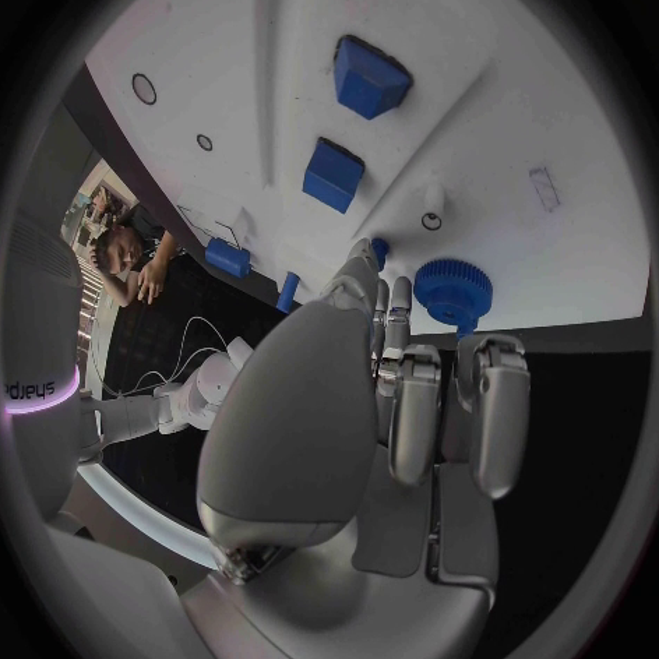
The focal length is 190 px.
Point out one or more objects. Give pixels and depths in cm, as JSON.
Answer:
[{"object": "blue gear", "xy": [451, 289], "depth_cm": 10.8}]

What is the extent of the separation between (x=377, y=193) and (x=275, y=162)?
0.06 meters

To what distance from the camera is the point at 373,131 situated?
5.4 cm

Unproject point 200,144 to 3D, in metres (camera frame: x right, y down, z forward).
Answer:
(-0.080, -0.092, 0.078)

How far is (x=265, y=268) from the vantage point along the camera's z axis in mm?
279

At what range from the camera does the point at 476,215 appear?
68 millimetres

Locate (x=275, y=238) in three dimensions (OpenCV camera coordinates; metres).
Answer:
(-0.055, -0.074, 0.176)

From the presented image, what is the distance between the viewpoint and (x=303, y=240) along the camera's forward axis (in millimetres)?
158

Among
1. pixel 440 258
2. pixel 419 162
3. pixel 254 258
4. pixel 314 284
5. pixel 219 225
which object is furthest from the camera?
pixel 254 258

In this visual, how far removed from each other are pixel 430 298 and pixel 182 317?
1.66 meters

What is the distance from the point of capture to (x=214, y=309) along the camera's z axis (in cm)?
136.0

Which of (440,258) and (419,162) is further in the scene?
(440,258)

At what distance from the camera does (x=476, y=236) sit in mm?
78

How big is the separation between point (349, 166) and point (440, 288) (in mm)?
89

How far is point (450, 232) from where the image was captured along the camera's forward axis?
0.09 metres

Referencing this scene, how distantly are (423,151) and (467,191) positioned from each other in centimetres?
2.5

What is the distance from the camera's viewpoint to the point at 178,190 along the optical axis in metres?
0.14

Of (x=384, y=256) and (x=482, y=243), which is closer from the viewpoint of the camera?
(x=482, y=243)
